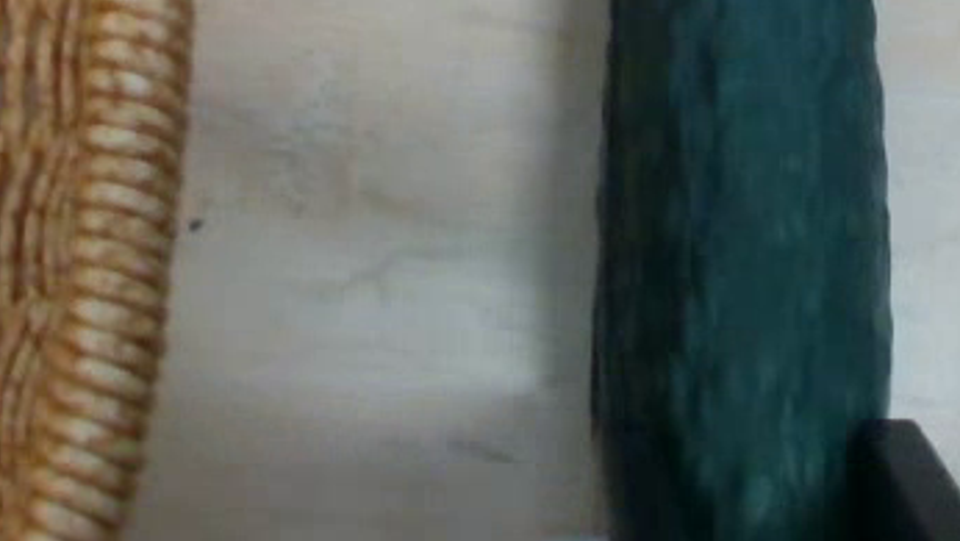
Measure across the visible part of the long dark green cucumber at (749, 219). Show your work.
Physical span ~ 3.3 cm
Edge pixels: (600, 219), (886, 219)
Apparent span = 886 - 600 = 286 px
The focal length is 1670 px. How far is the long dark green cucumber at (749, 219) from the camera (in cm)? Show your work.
Depth = focal length * physical span / apparent span = 1670 * 3.3 / 286 = 19.3 cm
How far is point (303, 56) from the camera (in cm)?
22.3
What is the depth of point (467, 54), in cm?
22.4
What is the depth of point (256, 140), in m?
0.22
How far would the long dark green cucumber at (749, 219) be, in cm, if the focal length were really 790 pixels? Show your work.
Depth = focal length * physical span / apparent span = 790 * 3.3 / 286 = 9.1 cm
